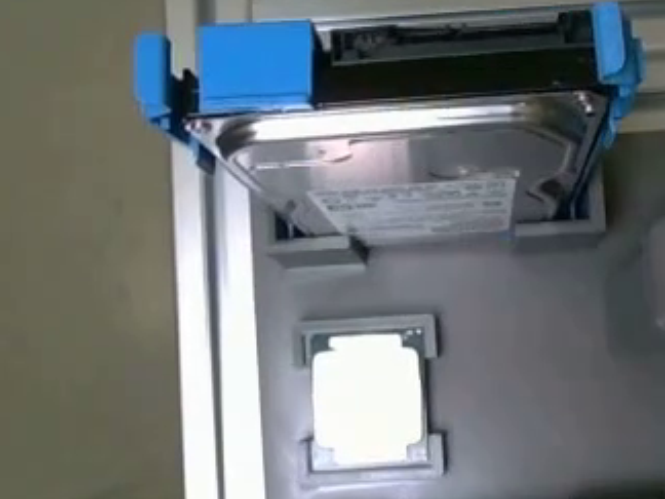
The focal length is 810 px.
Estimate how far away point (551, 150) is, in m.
0.21
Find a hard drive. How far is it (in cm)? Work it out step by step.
Location: (386, 132)
Endpoints: (184, 140), (620, 117)
Size in pixels = sqrt((620 - 184)**2 + (140 - 117)**2) = 437 px
Actual size ~ 11.0 cm
Distance from the camera = focal length * actual size / size in pixels = 810 * 11.0 / 437 = 20.4 cm
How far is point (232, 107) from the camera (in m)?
0.18
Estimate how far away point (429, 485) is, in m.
0.33
